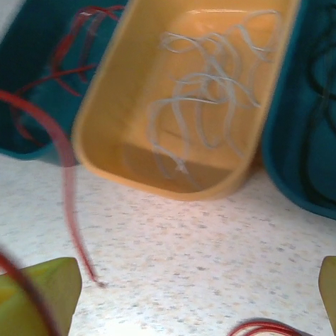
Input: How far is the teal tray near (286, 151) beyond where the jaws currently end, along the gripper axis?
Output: 16.2 centimeters.
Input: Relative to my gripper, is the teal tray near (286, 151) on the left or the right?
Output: Right.
